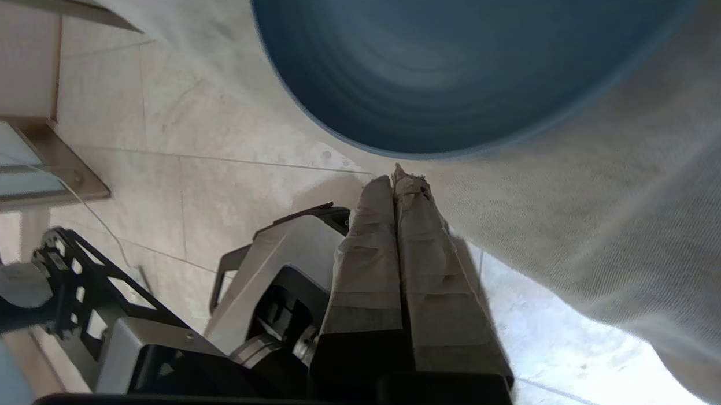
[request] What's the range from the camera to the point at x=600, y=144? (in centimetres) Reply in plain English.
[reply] The camera is separated from the point at x=600, y=144 by 12.7 cm.
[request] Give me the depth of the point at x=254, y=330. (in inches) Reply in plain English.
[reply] From where the picture was taken, the point at x=254, y=330 is about 25.6 in away.
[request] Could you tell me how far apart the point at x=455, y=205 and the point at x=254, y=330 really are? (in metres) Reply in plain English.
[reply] The straight-line distance between the point at x=455, y=205 and the point at x=254, y=330 is 0.576 m.
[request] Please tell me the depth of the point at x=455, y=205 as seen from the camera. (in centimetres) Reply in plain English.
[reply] The camera is separated from the point at x=455, y=205 by 17.1 cm.
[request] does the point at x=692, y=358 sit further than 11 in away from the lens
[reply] no
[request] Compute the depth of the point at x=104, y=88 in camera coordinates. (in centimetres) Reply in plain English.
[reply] The camera is separated from the point at x=104, y=88 by 129.9 cm.
